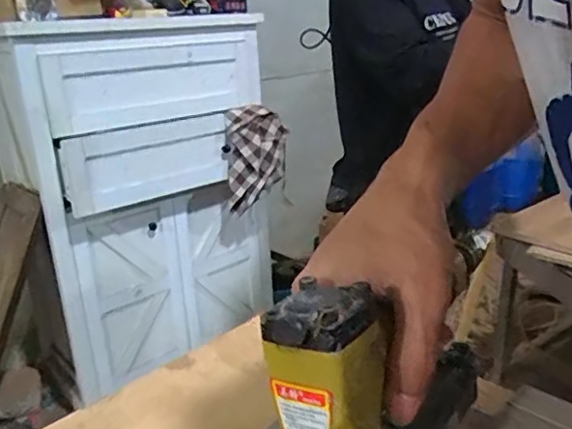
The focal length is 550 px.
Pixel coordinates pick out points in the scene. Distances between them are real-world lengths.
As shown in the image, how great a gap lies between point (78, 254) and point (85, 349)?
0.295m

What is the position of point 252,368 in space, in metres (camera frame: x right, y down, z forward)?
(-0.029, 0.132, 0.472)

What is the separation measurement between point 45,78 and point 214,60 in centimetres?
50.7

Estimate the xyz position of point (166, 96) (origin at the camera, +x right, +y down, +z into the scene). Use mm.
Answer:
(-346, -343, 1591)

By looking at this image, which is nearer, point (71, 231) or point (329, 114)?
point (71, 231)

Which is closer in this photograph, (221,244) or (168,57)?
(168,57)

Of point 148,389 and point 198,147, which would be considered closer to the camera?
point 148,389

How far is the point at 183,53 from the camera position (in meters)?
1.623

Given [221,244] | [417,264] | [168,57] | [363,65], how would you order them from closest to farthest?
[417,264] < [363,65] < [168,57] < [221,244]

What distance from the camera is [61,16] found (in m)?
1.425

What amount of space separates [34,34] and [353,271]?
137.4 cm

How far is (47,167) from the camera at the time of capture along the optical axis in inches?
56.70

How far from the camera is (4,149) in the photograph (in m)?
1.638

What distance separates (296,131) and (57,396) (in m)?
1.405

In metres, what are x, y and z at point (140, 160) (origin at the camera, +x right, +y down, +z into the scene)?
(-0.412, -0.152, 1.556)

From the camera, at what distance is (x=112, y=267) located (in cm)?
162.9

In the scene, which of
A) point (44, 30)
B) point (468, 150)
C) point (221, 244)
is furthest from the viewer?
point (221, 244)

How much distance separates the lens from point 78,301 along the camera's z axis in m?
1.583

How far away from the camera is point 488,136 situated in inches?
13.77

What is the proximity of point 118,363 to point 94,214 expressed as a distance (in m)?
0.497

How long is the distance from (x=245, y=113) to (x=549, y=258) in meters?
0.968

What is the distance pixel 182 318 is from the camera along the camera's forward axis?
1.827m

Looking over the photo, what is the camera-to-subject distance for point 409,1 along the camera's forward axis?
3.639 ft
